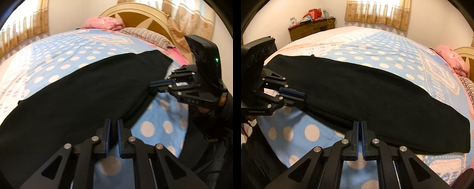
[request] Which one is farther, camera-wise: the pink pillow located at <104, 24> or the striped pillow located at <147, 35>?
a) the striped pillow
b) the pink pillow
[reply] b
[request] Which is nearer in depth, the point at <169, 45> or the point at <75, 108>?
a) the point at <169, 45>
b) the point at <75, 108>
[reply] b
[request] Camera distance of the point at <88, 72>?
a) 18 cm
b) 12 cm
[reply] a
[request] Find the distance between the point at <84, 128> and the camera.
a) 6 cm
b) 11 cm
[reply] b
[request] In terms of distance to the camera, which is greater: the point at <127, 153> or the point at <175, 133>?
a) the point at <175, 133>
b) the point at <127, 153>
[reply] a
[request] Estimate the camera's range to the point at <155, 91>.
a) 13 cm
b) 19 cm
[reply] b
